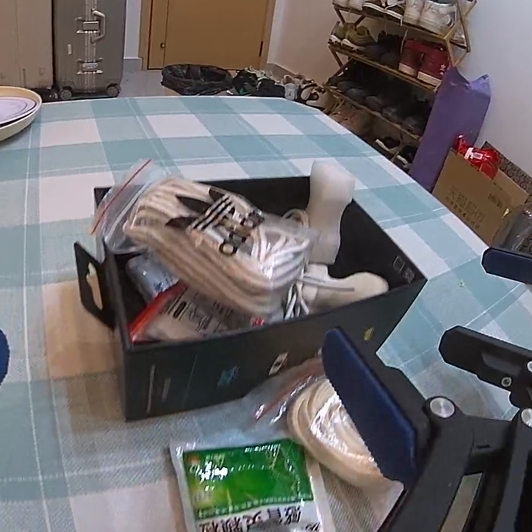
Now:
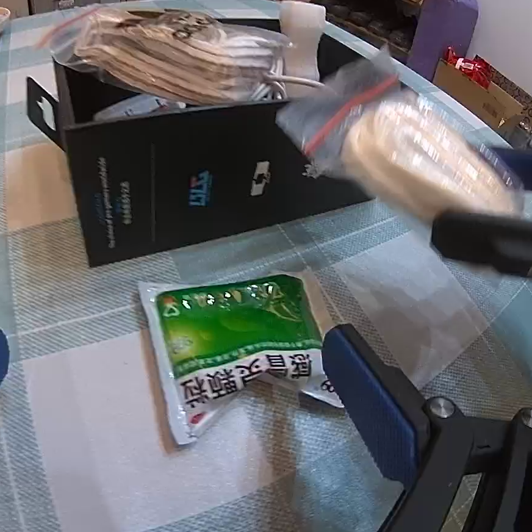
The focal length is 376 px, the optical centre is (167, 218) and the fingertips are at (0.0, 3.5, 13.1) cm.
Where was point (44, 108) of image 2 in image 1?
[92, 284]
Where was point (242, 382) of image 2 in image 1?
[246, 527]
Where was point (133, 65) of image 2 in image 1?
[178, 254]
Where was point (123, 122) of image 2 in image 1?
[174, 344]
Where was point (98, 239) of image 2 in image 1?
[138, 409]
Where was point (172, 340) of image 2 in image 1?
[195, 493]
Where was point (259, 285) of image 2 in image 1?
[266, 448]
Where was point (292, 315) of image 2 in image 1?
[290, 474]
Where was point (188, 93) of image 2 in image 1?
[226, 297]
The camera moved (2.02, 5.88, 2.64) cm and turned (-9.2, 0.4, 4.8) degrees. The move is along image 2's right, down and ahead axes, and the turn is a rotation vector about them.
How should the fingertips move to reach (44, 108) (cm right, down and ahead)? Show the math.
Match in image 1: (92, 284)
Lens distortion: too large to triangulate
Estimated depth ≈ 16.5 cm
Right of the camera ≈ -5.8 cm
Down from the camera ≈ -5.2 cm
From the fingertips = (right, down, depth) - fingertips = (-5.8, -5.2, 16.5) - (0.0, 3.5, 13.1) = (-5.8, -8.7, 3.4) cm
Between the fingers? no
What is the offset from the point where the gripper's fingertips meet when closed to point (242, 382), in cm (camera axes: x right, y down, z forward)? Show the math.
Match in image 1: (246, 527)
Lens distortion: too large to triangulate
Estimated depth ≈ 11.9 cm
Right of the camera ≈ 2.6 cm
Down from the camera ≈ 5.6 cm
From the fingertips = (right, down, depth) - fingertips = (2.6, 5.6, 11.9) - (0.0, 3.5, 13.1) = (2.6, 2.1, -1.2) cm
Between the fingers? maybe
